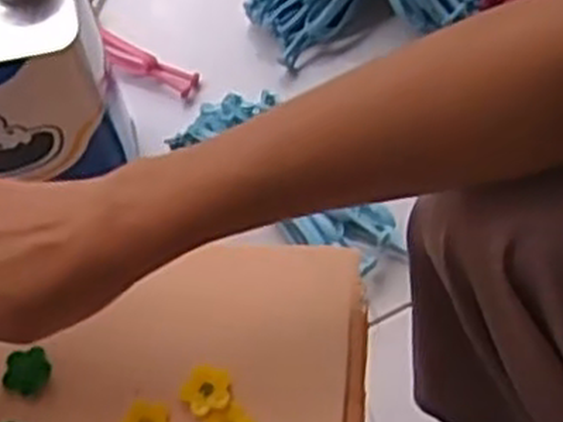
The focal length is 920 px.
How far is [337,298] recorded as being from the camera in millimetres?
443

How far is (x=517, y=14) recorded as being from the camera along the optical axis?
0.326m

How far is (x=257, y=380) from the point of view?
1.433ft

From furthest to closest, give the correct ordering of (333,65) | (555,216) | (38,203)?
(333,65) > (38,203) > (555,216)

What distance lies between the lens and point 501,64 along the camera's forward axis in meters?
0.328

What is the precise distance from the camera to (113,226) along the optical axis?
376 mm

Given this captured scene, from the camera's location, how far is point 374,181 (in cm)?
36.1

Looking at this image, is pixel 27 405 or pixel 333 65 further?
pixel 333 65

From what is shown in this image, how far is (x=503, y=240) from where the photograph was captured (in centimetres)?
35.5

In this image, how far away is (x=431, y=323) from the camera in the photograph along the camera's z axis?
529 mm

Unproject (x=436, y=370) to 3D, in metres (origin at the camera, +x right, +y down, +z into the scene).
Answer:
(0.092, 0.094, 0.548)

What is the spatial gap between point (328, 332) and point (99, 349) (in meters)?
0.110

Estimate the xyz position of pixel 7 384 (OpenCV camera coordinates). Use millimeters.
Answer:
(-129, 81, 439)

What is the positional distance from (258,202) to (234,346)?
3.92 inches

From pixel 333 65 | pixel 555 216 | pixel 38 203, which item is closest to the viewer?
pixel 555 216

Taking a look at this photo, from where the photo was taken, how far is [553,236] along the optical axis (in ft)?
1.145

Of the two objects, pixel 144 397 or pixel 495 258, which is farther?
pixel 144 397

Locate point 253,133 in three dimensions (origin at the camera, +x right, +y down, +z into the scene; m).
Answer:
(-0.011, -0.031, 0.368)

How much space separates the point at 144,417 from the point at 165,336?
3.8cm

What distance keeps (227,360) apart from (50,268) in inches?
4.02

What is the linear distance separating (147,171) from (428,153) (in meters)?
0.116

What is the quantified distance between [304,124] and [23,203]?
0.132m

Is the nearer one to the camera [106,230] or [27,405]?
[106,230]
